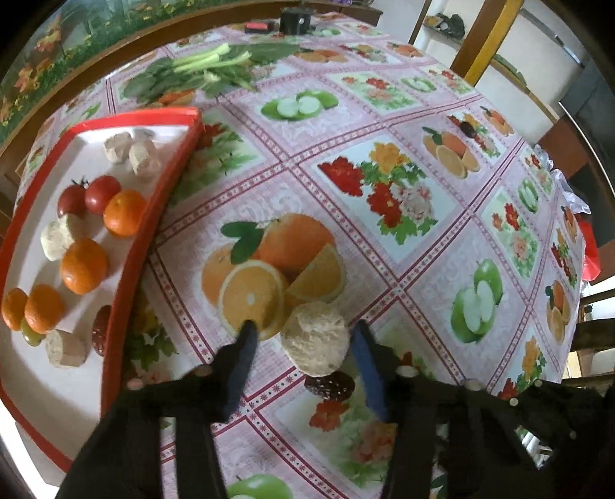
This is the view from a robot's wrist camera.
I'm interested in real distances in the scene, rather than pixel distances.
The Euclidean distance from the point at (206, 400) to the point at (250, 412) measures 6.5 cm.
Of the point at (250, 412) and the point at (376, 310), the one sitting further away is the point at (376, 310).
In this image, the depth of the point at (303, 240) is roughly 15.1 cm.
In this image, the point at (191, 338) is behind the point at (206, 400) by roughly 6.1 cm.
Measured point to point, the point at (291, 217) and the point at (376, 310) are 8.2 cm apart.
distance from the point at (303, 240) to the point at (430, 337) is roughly 10.9 cm
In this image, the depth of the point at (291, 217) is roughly 15.6 cm.
